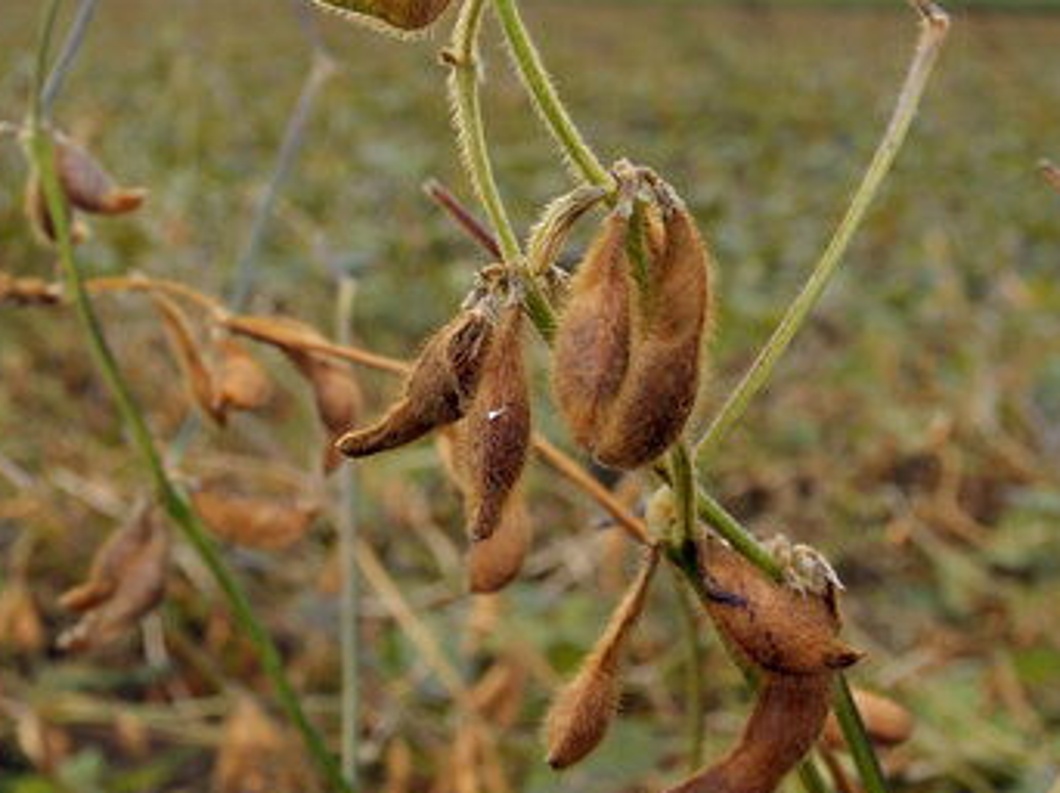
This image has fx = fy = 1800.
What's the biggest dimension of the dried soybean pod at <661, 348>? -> 4 centimeters
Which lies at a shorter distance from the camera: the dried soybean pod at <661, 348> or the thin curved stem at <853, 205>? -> The dried soybean pod
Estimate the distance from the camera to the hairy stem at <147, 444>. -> 39 centimeters
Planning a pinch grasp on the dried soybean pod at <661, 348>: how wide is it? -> 1 centimeter
